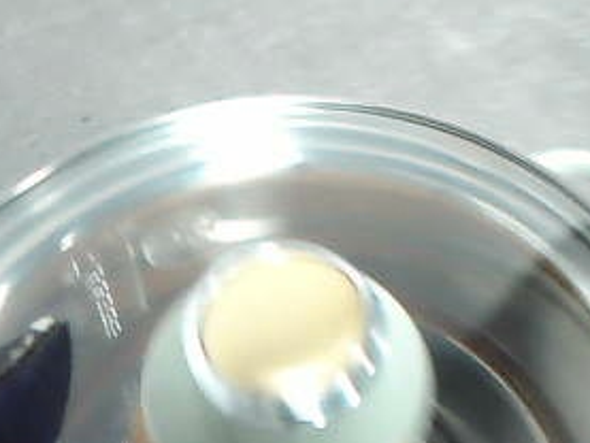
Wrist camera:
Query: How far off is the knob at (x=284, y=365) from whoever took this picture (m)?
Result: 0.217 m
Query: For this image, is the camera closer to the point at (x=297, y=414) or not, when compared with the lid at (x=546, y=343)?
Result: yes
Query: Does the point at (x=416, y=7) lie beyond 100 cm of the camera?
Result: no
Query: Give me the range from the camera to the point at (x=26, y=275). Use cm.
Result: 31.6 cm
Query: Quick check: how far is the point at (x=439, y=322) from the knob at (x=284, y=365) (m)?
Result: 0.143 m
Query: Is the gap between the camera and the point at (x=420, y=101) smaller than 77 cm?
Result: yes
